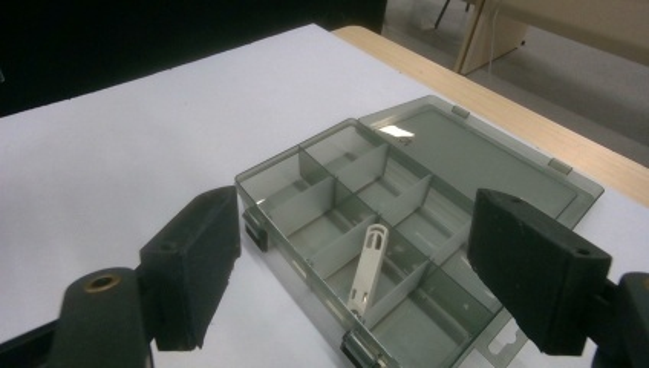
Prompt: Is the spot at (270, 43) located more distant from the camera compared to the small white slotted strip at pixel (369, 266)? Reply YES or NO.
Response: YES

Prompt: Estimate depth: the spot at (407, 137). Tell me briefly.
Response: The spot at (407, 137) is at a depth of 35 cm.

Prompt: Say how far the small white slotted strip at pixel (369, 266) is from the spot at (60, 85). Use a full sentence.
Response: The estimated distance from the spot at (60, 85) to the small white slotted strip at pixel (369, 266) is 50 cm.

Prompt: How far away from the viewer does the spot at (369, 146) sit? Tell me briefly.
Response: The depth at the spot at (369, 146) is 33 cm.

